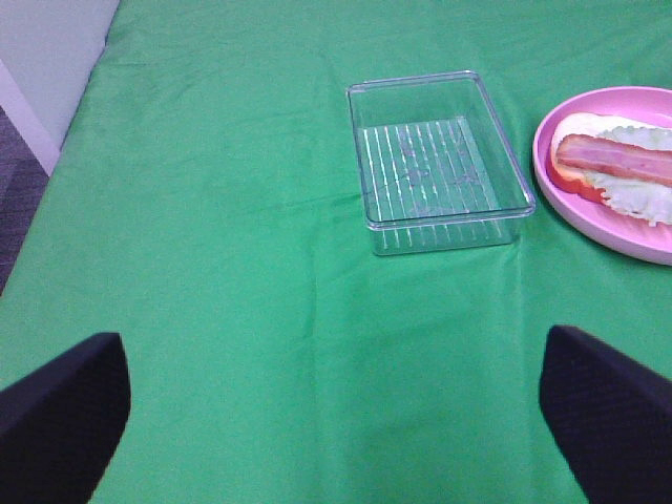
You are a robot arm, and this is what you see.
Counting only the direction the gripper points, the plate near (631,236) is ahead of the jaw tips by 292 mm.
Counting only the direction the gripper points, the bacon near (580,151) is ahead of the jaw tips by 348 mm.
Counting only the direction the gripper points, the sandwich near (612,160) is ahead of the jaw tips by 337 mm.
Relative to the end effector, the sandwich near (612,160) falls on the right.
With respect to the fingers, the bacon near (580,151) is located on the right.
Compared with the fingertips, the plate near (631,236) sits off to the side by 247 mm to the right.
